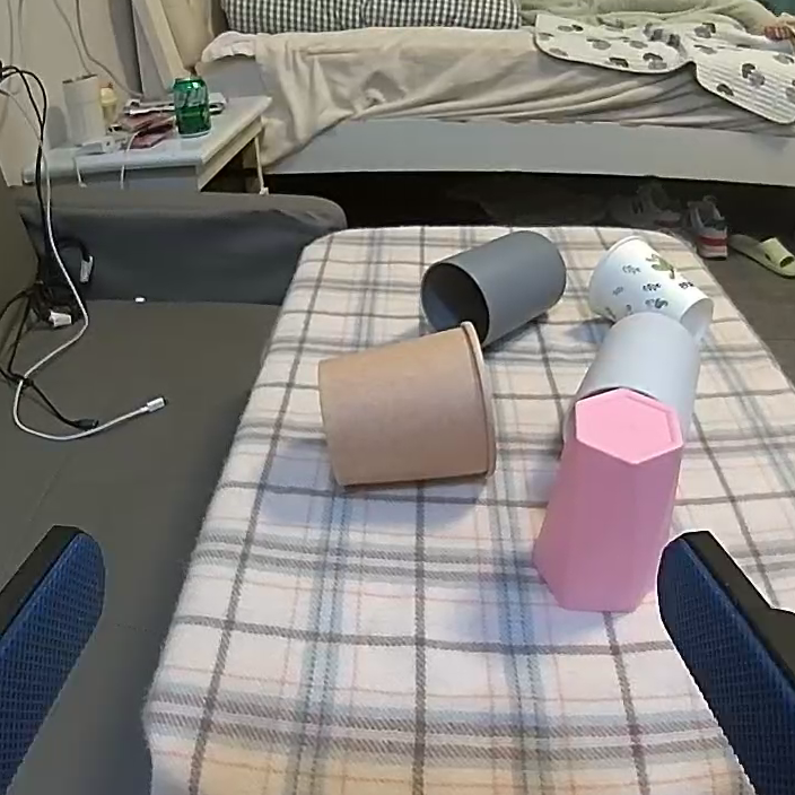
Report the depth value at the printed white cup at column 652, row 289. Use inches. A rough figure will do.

19 inches, roughly.

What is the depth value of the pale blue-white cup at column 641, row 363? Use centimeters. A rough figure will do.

Estimated at 37 centimeters.

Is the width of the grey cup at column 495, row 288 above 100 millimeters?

no

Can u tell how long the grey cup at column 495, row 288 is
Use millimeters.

I'd put the grey cup at column 495, row 288 at 119 millimeters.

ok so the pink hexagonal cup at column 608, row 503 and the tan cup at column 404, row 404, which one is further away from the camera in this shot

The tan cup sits farther back.

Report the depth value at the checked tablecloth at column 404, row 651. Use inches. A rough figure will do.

The checked tablecloth at column 404, row 651 sits about 12 inches away.

